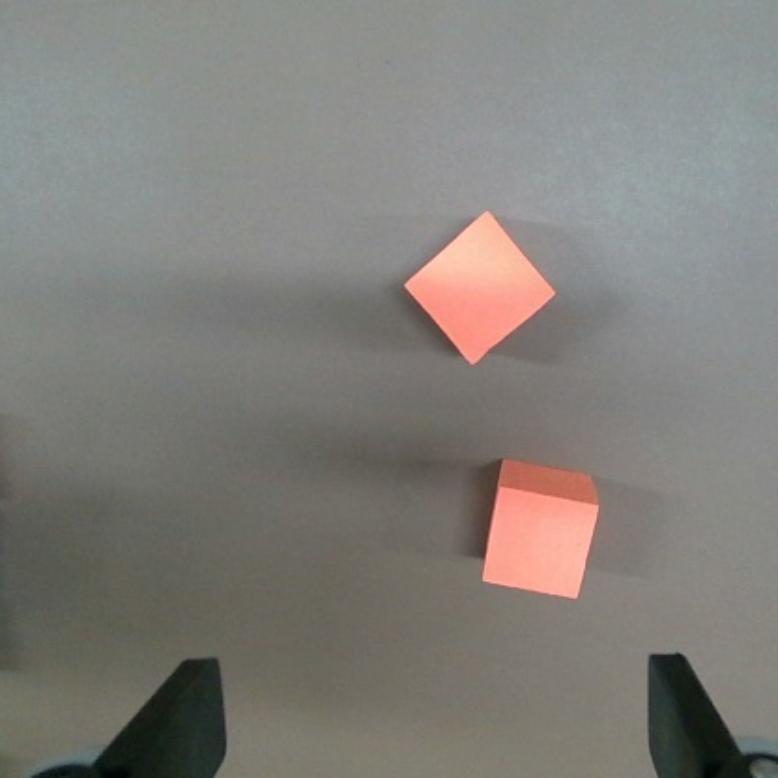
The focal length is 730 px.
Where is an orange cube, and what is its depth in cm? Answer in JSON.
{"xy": [545, 511], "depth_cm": 42.4}
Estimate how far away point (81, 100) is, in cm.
44.6
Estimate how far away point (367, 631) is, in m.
0.51
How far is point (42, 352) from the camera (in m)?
0.48
